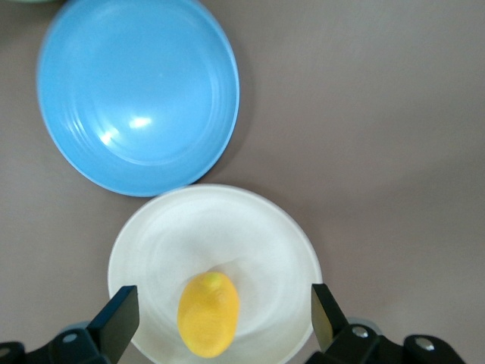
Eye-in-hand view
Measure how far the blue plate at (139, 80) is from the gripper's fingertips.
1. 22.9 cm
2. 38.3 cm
1
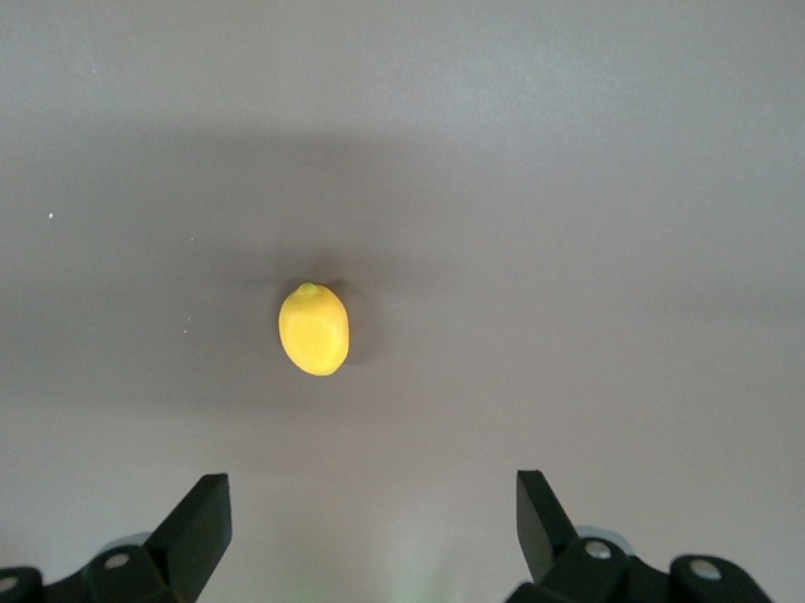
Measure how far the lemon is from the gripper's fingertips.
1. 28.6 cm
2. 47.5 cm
1
